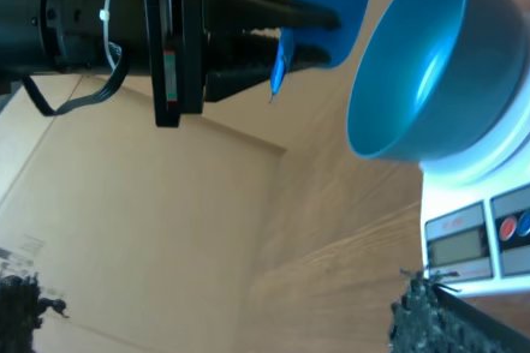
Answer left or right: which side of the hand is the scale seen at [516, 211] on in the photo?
right
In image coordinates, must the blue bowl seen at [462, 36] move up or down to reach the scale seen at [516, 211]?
down
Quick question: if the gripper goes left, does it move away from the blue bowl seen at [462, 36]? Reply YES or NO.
YES
